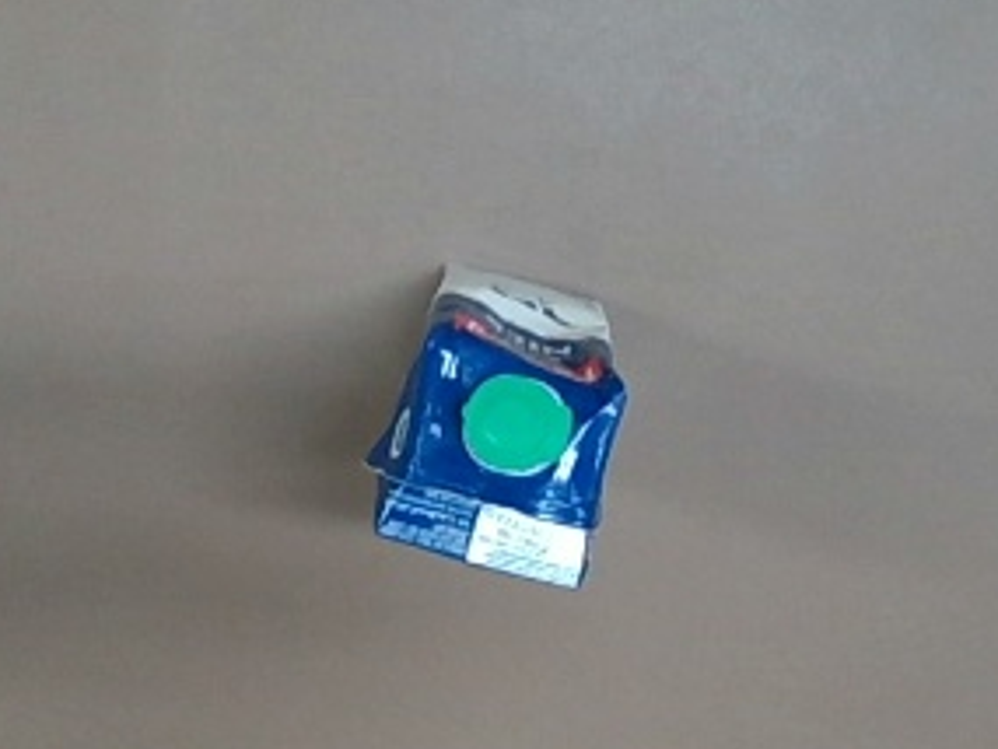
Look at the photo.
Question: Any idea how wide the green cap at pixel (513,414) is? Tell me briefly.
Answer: 0.035 meters, roughly.

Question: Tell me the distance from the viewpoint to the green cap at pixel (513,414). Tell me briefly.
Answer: About 0.439 meters from the camera.

